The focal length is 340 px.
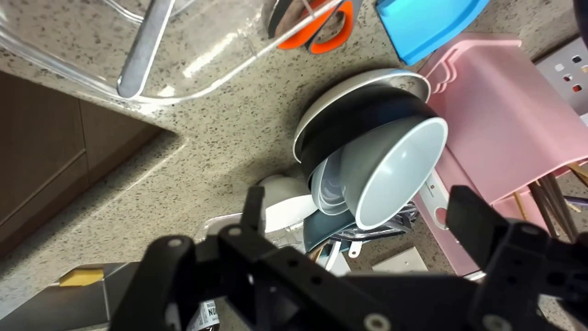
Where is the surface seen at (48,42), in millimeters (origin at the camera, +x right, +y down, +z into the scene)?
(-155, -78, 212)

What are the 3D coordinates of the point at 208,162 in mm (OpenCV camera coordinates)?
(-107, -4, 412)

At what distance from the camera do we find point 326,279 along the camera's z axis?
85 millimetres

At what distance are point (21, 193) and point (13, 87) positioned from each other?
223 millimetres

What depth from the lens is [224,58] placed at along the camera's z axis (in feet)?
0.907

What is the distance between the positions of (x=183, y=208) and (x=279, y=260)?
0.439m

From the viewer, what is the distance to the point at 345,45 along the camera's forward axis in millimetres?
319

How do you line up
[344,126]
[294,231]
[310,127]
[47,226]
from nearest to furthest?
[344,126] → [310,127] → [47,226] → [294,231]

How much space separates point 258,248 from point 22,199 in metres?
0.599

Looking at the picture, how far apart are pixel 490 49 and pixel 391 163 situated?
16.9cm

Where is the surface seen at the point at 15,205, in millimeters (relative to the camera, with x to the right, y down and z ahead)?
(-447, 62, 538)

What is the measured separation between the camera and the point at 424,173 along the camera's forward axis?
42.7 centimetres

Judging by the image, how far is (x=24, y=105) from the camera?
0.585 m

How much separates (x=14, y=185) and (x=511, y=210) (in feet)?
2.377

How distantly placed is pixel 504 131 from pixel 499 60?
8.5cm

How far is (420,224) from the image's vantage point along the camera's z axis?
2.571 ft

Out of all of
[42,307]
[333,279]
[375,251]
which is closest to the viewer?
[333,279]

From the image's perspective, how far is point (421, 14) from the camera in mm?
316

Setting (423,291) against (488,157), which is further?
(488,157)

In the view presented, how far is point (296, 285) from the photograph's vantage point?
82mm

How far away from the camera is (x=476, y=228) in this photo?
0.449ft

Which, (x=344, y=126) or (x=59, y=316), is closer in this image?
(x=344, y=126)

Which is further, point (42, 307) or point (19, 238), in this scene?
point (42, 307)
